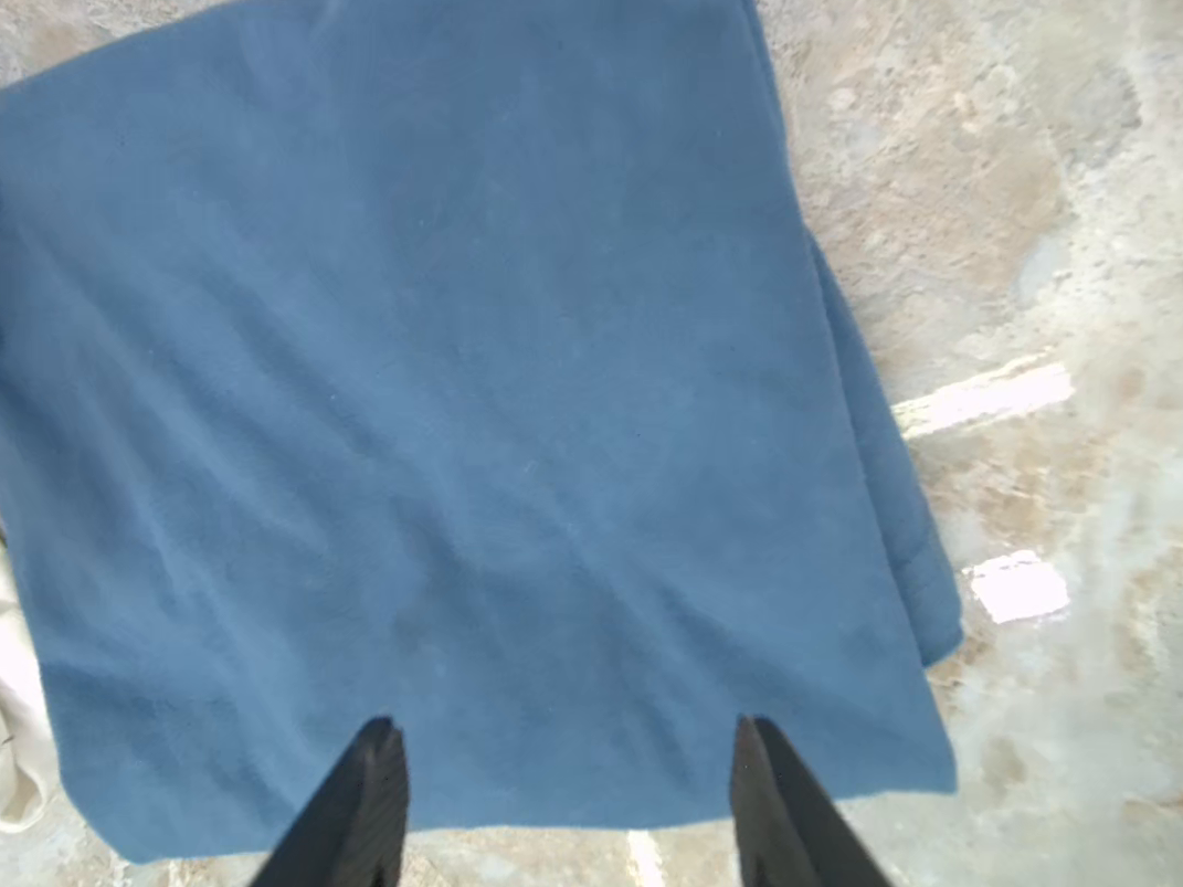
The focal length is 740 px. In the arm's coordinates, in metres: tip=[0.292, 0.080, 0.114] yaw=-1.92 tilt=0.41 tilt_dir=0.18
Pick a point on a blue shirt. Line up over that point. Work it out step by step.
Blue shirt: at (425, 359)
Going straight down, the gripper lands at: (671, 514)
Offset right in the image ≈ -0.061 m
Offset up in the image ≈ 0.034 m
Image right, in the arm's axes = (cos(yaw), sin(yaw)) = (cos(-1.92), sin(-1.92)) = (-0.342, -0.940)
Image up, in the arm's axes = (-sin(yaw), cos(yaw)) = (0.940, -0.342)
Move = offset right × image right + offset up × image up = -0.061 × (-0.342, -0.940) + 0.034 × (0.940, -0.342) = (0.053, 0.046) m
New position = tip + move = (0.292, 0.080) + (0.053, 0.046) = (0.345, 0.126) m
Distance to move = √(0.053² + 0.046²) = 0.070 m
Lined up to begin with (within 0.02 m)? 0.070 ≥ 0.02, so no
